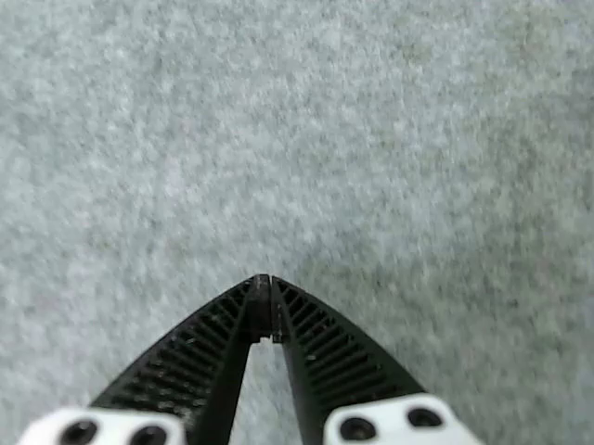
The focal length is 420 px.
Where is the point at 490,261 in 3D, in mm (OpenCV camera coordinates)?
(63, 13, 131)

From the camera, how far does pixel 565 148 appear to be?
13.2 centimetres

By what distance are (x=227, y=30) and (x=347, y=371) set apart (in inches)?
4.94

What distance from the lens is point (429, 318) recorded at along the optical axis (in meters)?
0.132

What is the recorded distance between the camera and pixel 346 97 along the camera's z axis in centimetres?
14.5

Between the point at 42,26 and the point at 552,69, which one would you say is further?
the point at 42,26

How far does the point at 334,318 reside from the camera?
10.6 cm

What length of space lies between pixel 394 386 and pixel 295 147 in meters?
0.086

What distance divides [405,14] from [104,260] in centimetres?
13.6

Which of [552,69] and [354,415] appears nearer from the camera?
[354,415]

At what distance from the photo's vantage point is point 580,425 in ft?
0.401

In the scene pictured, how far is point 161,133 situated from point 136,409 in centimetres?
10.2

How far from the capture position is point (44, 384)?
15.0cm

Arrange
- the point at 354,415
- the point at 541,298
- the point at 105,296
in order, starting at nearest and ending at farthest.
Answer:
the point at 354,415 → the point at 541,298 → the point at 105,296

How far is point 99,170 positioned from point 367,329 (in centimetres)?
11.1

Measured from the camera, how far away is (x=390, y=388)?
83 mm

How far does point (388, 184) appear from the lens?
139 mm

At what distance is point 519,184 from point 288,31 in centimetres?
9.3

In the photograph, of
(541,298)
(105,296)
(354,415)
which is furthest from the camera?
(105,296)

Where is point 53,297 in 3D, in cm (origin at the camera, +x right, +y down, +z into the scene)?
(-8.5, 2.8, 15.3)

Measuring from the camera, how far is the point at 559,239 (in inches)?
5.09

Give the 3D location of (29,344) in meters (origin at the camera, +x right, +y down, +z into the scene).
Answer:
(-0.093, 0.045, 0.153)

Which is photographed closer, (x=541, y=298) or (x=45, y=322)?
(x=541, y=298)
